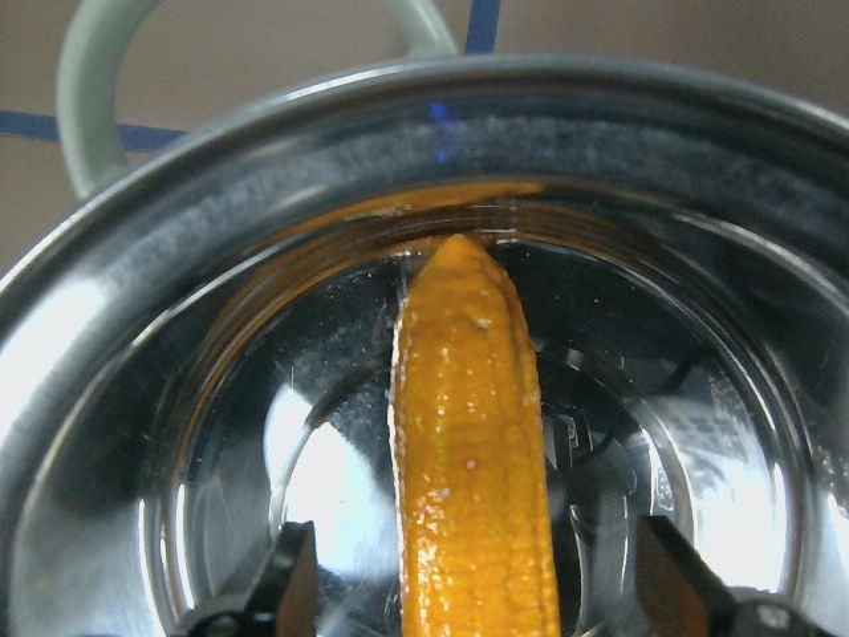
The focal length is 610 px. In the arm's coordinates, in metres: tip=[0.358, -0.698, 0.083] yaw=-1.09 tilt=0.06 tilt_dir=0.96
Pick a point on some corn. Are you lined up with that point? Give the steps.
Corn: pixel (464, 414)
Where the gripper would land: (473, 543)
Offset right in the picture ≈ -0.003 m
Offset up in the picture ≈ 0.034 m
Picture right, in the arm's axes = (cos(yaw), sin(yaw)) = (cos(-1.09), sin(-1.09)) = (0.462, -0.887)
Picture up, in the arm's axes = (-sin(yaw), cos(yaw)) = (0.887, 0.462)
Move = offset right · picture right + offset up · picture up = -0.003 · (0.462, -0.887) + 0.034 · (0.887, 0.462) = (0.029, 0.018) m
Goal = tip + move = (0.358, -0.698) + (0.029, 0.018) = (0.387, -0.680) m
Length of the move = √(0.029² + 0.018²) = 0.034 m
Lined up (within 0.02 m)? 0.034 ≥ 0.02, so no
